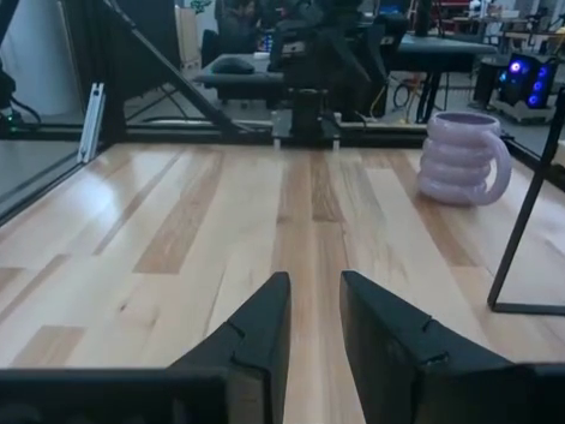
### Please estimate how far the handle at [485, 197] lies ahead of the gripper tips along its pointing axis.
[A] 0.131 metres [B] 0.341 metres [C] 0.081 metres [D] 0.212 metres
[B]

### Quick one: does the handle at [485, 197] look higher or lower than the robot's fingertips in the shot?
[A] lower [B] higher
[B]

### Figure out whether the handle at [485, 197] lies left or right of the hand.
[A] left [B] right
[B]

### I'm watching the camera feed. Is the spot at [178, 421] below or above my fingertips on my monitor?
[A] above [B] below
[B]

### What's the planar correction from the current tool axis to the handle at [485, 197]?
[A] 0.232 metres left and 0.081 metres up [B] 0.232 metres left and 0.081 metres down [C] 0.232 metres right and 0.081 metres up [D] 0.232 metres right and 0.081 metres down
[D]

